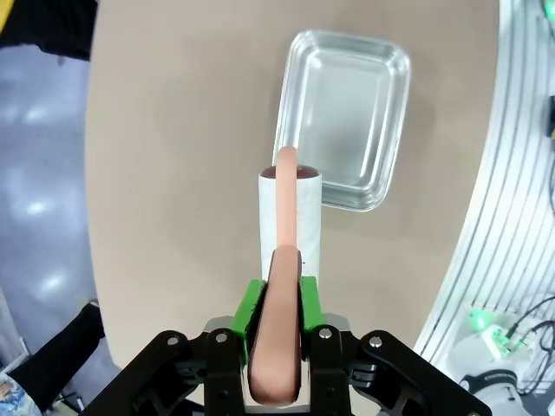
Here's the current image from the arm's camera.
1. From the camera, how far is pixel (335,153)?
(1) 9.3cm (2) 75.3cm (3) 37.4cm (4) 18.6cm
3
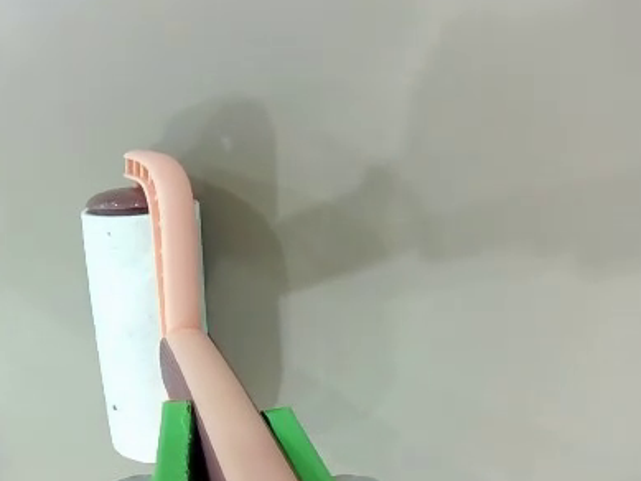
2. From the camera, how far is pixel (279,315)?
(1) 42.8cm (2) 7.3cm (3) 13.2cm (4) 23.7cm
4
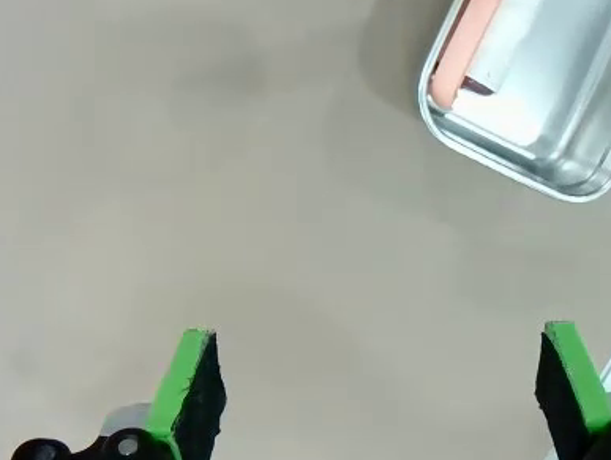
3. From the camera, how far is pixel (250,430)?
(1) 72.6cm (2) 38.3cm (3) 10.7cm (4) 20.2cm
2
